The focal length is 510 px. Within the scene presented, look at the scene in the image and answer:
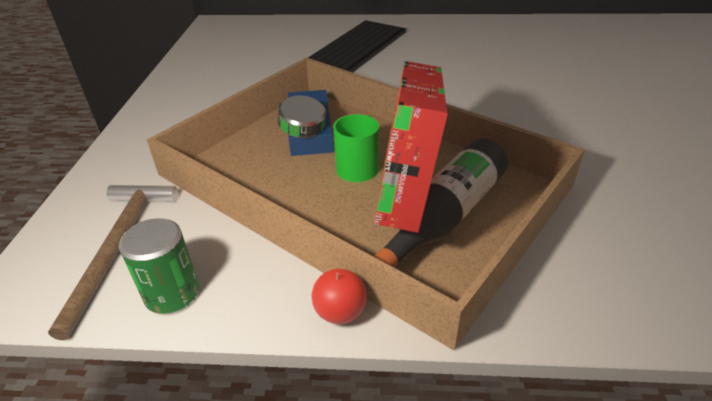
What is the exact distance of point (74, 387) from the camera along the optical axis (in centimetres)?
156.7

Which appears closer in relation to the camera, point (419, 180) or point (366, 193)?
point (419, 180)

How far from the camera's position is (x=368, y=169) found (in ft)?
2.821

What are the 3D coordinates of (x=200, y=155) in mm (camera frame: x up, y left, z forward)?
(84, 290, 945)

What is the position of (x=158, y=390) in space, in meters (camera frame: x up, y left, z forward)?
(-0.581, 0.605, 1.552)

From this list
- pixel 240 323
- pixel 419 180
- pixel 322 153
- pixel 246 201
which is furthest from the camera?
pixel 322 153

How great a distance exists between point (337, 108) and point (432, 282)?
50.4 centimetres

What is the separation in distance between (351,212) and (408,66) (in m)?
0.241

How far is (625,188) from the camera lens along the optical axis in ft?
2.773

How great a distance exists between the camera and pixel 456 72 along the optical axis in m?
1.188

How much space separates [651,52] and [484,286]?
3.186 feet

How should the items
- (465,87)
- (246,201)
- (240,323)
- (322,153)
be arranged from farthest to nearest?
(465,87)
(322,153)
(246,201)
(240,323)

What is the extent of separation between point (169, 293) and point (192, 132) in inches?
14.62

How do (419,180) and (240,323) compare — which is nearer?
(419,180)

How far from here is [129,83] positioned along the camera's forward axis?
2117mm

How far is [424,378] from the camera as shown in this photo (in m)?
1.561

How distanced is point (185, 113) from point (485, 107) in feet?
2.077

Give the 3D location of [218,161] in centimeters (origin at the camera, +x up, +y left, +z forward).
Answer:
(7.1, 25.1, 92.8)

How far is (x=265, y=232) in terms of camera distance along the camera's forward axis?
764 millimetres

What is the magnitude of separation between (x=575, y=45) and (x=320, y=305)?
40.99 inches

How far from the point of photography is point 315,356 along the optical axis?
616 millimetres

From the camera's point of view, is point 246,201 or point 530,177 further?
point 530,177

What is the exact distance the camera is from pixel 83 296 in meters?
0.668
